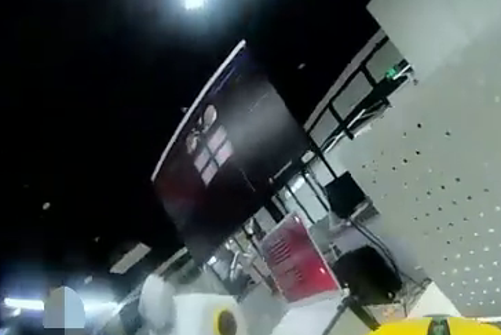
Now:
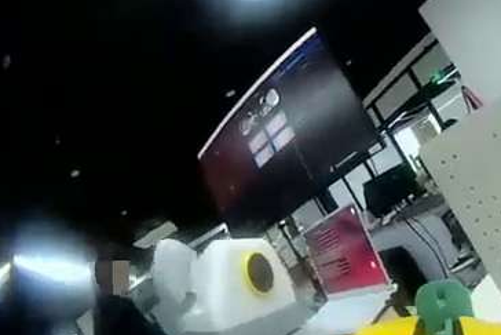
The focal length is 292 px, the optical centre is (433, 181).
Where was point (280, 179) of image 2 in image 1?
[226, 194]
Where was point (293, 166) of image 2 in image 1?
[236, 180]
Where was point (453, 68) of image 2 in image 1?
[406, 62]
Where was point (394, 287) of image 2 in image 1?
[345, 292]
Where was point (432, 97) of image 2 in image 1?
[388, 93]
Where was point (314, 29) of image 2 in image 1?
[244, 41]
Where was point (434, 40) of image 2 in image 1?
[384, 36]
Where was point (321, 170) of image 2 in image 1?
[261, 182]
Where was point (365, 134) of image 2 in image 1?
[299, 142]
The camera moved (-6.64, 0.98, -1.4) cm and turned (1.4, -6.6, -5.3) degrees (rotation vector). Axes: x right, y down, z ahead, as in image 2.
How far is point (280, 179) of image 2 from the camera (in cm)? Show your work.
In image 1: (226, 194)
Lens distortion: too large to triangulate
Depth ≈ 68.3 cm
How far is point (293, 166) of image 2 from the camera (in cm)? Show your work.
In image 1: (236, 180)
Lens distortion: too large to triangulate
Depth ≈ 66.7 cm
